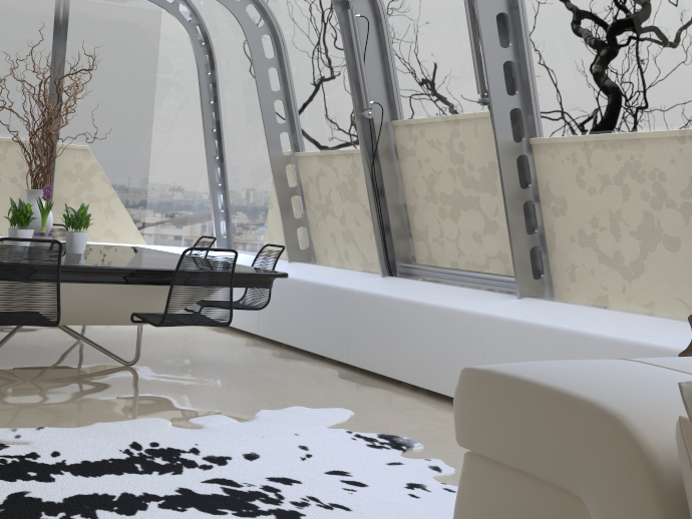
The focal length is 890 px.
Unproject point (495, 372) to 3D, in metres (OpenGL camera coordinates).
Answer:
(0.29, -0.22, -1.71)

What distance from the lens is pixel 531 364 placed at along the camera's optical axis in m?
1.79

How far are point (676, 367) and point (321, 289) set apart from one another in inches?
210

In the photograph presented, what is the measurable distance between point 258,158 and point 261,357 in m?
2.51

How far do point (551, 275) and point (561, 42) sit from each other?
1.49 metres

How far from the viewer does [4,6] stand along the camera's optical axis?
853cm

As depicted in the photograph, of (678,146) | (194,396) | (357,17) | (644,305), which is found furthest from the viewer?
(357,17)

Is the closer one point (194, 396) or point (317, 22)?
point (194, 396)

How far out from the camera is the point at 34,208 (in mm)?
6472

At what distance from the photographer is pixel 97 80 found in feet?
29.8

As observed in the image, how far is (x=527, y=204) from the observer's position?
5.69 metres

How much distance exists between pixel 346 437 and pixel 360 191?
309 cm

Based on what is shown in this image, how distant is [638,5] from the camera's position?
4.66m

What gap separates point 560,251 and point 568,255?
7 centimetres

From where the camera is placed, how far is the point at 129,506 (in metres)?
3.35

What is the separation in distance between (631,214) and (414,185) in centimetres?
204

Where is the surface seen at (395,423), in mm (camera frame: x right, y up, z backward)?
(284, -930, -5107)

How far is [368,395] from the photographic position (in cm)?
590

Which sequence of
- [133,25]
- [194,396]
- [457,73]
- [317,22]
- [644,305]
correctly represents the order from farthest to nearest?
1. [133,25]
2. [317,22]
3. [457,73]
4. [194,396]
5. [644,305]

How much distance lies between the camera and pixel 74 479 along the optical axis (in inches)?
143

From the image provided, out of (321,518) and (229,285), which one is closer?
(321,518)

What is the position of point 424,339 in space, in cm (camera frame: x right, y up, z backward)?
(53, -53, -600)

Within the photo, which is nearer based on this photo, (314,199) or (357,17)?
(357,17)
